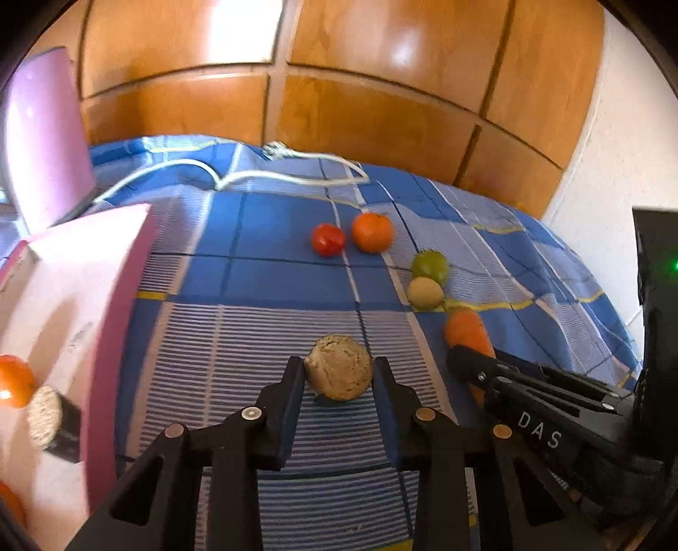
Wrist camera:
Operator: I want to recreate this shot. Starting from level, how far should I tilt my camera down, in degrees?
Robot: 39 degrees
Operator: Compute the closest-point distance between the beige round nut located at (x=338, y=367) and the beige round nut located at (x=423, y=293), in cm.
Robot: 8.4cm
